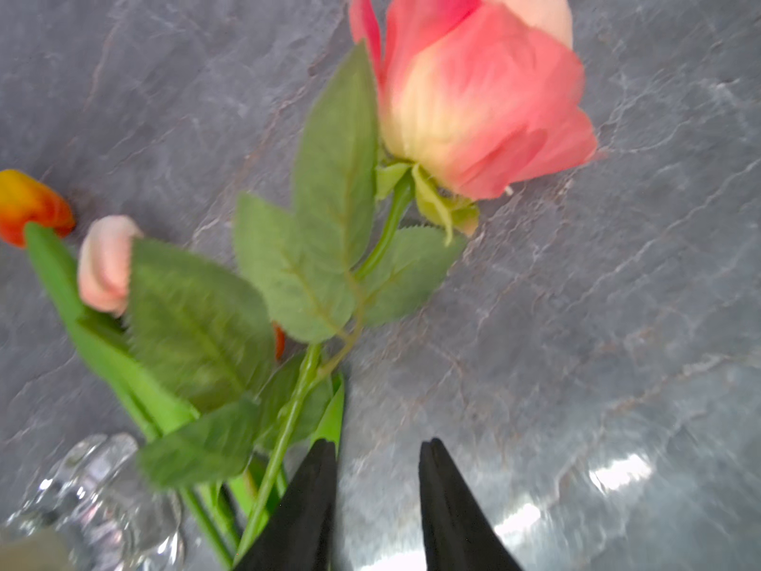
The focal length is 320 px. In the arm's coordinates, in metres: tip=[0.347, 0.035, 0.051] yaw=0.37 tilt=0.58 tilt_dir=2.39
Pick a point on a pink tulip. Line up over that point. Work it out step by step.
Pink tulip: at (103, 268)
Going straight down, the gripper lands at: (402, 412)
Error right in the picture ~ -0.131 m
Error up in the picture ~ 0.056 m
Picture right, in the arm's axes = (cos(yaw), sin(yaw)) = (cos(0.37), sin(0.37)) = (0.932, 0.362)
Picture up, in the arm's axes = (-sin(yaw), cos(yaw)) = (-0.362, 0.932)
Move = error right * picture right + error up * picture up = -0.131 * (0.932, 0.362) + 0.056 * (-0.362, 0.932) = (-0.142, 0.005) m
New position = tip + move = (0.347, 0.035) + (-0.142, 0.005) = (0.205, 0.040) m
Length of the move = sqrt((-0.142)**2 + 0.005**2) = 0.142 m
Lined up before the move (within 0.02 m)? 0.142 >= 0.02, so no
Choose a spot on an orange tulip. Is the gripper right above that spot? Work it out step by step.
Orange tulip: at (21, 201)
Going straight down, the gripper lands at: (402, 412)
Error right in the picture ~ -0.198 m
Error up in the picture ~ 0.091 m
Picture right, in the arm's axes = (cos(yaw), sin(yaw)) = (cos(0.37), sin(0.37)) = (0.932, 0.362)
Picture up, in the arm's axes = (-sin(yaw), cos(yaw)) = (-0.362, 0.932)
Move = error right * picture right + error up * picture up = -0.198 * (0.932, 0.362) + 0.091 * (-0.362, 0.932) = (-0.217, 0.013) m
New position = tip + move = (0.347, 0.035) + (-0.217, 0.013) = (0.130, 0.048) m
Length of the move = sqrt((-0.217)**2 + 0.013**2) = 0.217 m
Lined up (within 0.02 m)? 0.217 >= 0.02, so no
